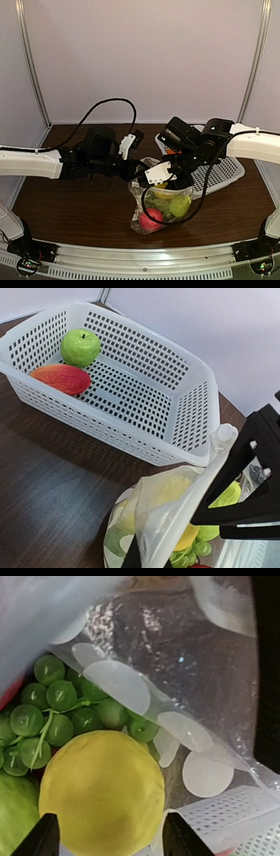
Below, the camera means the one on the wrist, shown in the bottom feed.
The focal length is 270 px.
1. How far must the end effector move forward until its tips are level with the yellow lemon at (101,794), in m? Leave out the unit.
0.019
